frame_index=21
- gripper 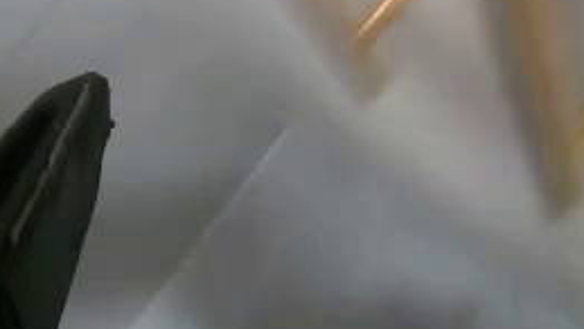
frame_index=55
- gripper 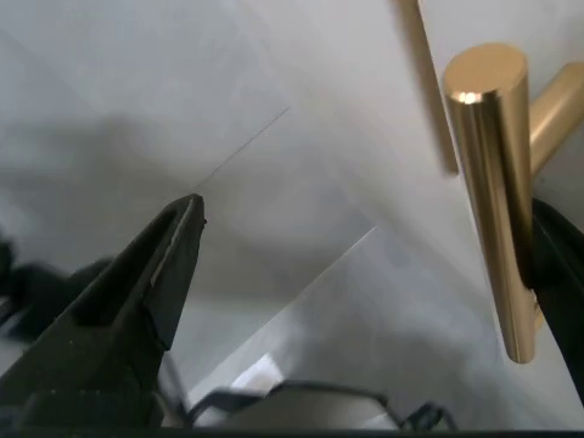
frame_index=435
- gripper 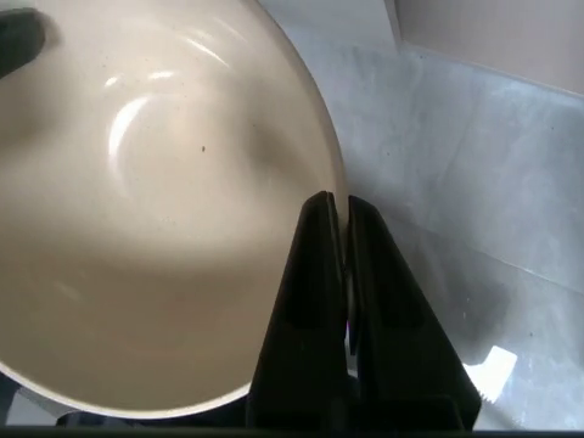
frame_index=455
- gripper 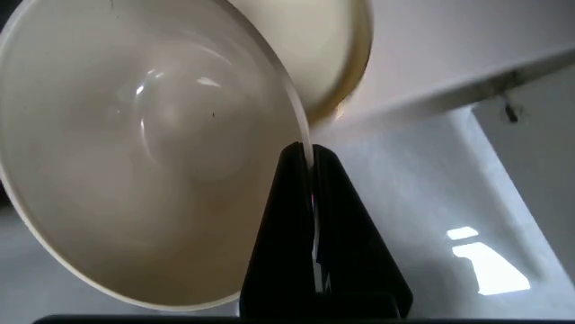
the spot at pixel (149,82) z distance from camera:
7.4 inches
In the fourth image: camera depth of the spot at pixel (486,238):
23.3 inches
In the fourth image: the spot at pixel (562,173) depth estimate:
13.0 inches
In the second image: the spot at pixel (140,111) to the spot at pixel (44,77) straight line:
4.5 inches
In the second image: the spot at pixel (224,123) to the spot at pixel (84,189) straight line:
8.8 inches
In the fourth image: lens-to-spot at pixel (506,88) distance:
14.9 inches
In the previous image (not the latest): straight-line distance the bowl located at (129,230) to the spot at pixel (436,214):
22.9 inches
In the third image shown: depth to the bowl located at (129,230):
7.6 inches
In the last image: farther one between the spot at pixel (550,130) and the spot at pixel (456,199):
The spot at pixel (456,199)
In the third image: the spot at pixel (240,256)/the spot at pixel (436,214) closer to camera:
The spot at pixel (240,256)
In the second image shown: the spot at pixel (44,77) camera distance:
20.2 inches
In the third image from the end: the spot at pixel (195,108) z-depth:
23.6 inches
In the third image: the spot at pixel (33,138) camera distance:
6.9 inches
